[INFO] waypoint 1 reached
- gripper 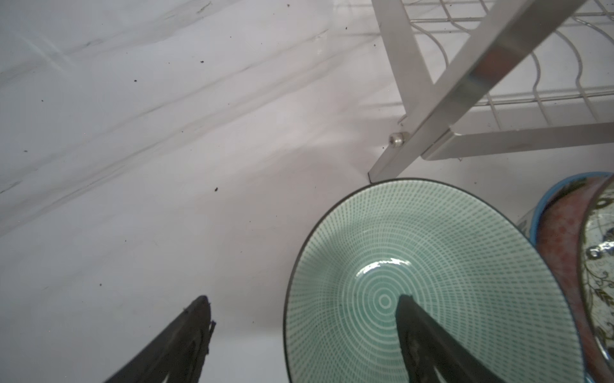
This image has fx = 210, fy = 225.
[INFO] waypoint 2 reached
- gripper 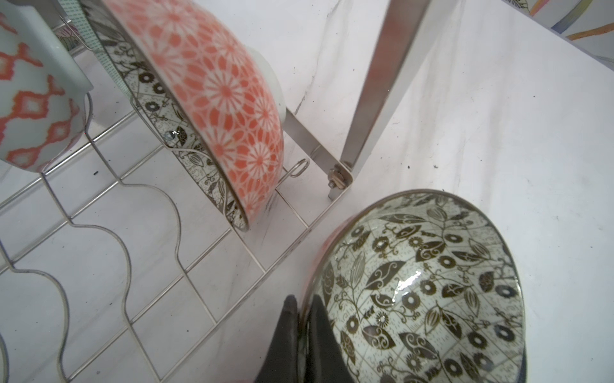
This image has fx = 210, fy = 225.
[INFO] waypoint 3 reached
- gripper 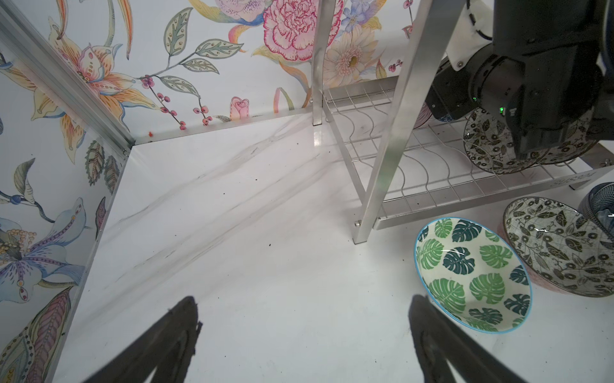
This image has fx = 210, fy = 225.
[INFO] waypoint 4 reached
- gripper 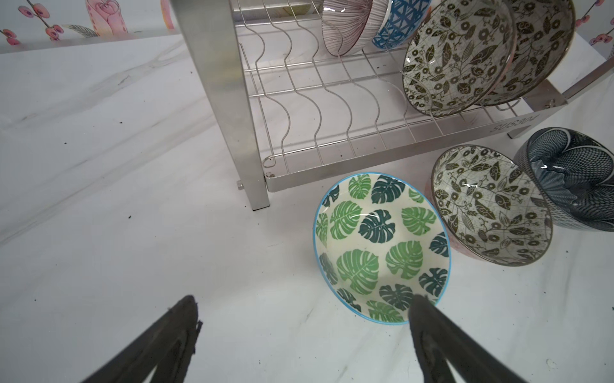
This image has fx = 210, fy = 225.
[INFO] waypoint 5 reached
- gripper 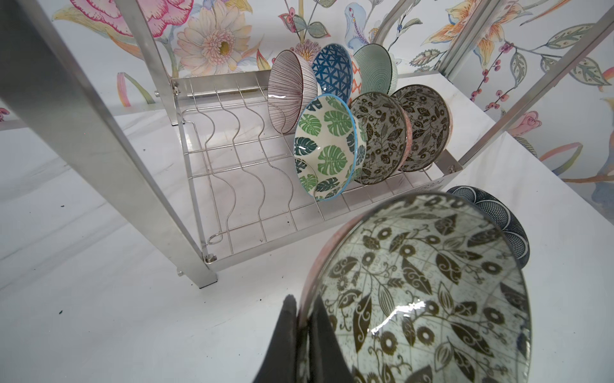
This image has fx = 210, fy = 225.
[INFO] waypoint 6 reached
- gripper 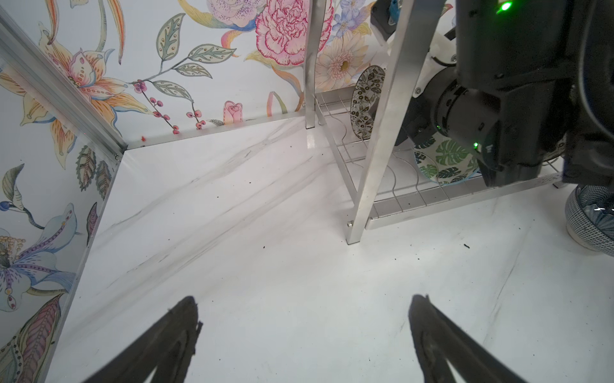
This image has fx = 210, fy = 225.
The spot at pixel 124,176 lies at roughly 17.1 in from the camera.
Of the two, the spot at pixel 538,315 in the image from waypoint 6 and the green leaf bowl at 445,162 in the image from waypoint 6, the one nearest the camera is the spot at pixel 538,315 in the image from waypoint 6.
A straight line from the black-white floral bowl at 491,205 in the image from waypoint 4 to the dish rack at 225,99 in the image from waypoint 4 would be 11.9 in long.
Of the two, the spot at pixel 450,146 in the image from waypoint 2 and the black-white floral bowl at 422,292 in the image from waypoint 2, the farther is the spot at pixel 450,146 in the image from waypoint 2.
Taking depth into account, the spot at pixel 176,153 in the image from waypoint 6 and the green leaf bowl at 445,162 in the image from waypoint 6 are 20.7 in apart.
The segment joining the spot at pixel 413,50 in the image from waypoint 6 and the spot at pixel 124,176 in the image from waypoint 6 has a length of 20.9 in.
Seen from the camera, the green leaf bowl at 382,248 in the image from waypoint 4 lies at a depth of 9.2 in.
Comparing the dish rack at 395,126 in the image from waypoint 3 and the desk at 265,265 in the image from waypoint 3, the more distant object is the desk.
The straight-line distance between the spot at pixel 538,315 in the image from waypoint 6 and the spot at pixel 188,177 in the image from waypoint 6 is 22.6 in.
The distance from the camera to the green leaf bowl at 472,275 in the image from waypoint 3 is 11.3 in.
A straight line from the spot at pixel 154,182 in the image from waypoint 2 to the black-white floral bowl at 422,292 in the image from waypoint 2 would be 8.9 in long.
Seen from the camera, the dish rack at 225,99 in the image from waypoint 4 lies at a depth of 4.3 in.
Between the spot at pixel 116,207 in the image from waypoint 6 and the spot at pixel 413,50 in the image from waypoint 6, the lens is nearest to the spot at pixel 413,50 in the image from waypoint 6.
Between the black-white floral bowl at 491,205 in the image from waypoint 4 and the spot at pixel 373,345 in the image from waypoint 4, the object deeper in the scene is the black-white floral bowl at 491,205 in the image from waypoint 4.
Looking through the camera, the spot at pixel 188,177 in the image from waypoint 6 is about 16.8 in away.
